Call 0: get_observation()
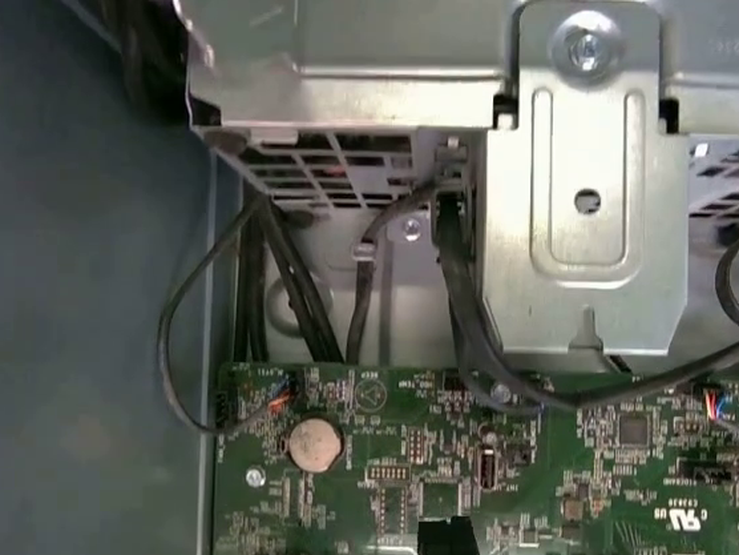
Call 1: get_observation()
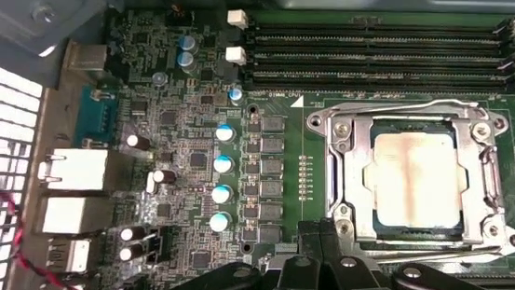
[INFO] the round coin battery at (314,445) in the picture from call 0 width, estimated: 20 mm
